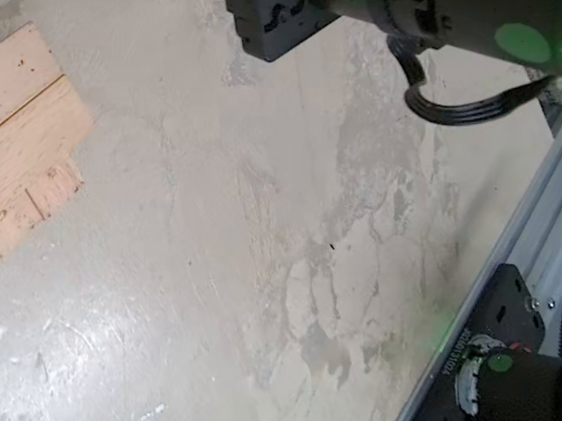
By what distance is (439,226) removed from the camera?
0.517 m

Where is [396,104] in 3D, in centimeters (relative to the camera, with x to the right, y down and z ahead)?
(8.3, -7.8, 48.6)

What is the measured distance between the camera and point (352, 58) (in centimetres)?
45.2

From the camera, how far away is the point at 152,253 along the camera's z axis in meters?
0.324

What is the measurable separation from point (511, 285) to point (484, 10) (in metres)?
0.406

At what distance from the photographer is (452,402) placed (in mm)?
501

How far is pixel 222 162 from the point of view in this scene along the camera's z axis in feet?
1.183

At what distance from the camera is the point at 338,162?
43.7 centimetres

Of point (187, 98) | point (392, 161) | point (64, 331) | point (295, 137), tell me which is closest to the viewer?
point (64, 331)

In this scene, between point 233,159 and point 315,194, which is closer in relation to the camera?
point 233,159

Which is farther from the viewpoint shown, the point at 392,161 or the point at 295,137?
the point at 392,161

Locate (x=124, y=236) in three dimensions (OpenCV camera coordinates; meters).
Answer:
(-0.083, 0.014, 0.311)

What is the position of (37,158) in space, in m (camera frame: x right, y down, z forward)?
(-0.093, -0.017, 0.215)

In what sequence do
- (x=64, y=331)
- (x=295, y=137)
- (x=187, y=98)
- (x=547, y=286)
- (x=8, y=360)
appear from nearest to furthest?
(x=8, y=360), (x=64, y=331), (x=187, y=98), (x=295, y=137), (x=547, y=286)

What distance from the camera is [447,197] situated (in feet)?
1.735

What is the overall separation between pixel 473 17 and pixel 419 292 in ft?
1.045

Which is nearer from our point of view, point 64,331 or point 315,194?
point 64,331

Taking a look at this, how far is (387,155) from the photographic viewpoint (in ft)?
1.564

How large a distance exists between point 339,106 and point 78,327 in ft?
0.778

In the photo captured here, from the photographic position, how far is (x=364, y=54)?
46.1 centimetres

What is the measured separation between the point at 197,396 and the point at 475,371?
236 mm

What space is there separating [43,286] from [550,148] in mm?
527

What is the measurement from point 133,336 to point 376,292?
19.9 cm
